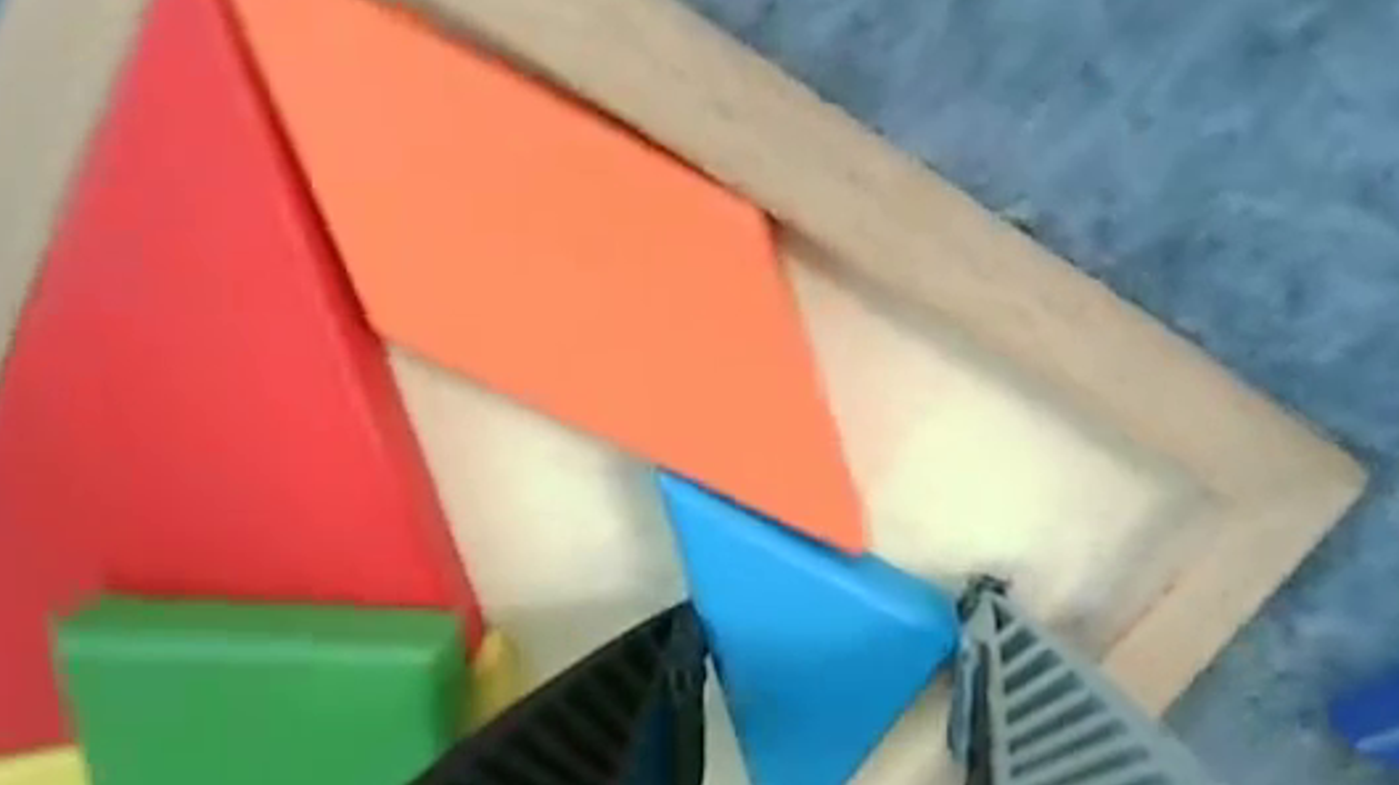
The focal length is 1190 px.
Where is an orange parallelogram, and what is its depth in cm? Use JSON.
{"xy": [543, 257], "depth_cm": 10.0}
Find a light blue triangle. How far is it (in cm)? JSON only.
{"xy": [818, 693], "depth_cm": 11.7}
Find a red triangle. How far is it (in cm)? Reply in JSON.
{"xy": [173, 471], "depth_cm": 10.8}
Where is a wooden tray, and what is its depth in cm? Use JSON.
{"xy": [1069, 336], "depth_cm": 10.4}
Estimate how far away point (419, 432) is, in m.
0.11
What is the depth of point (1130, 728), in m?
0.10
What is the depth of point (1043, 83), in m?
0.10
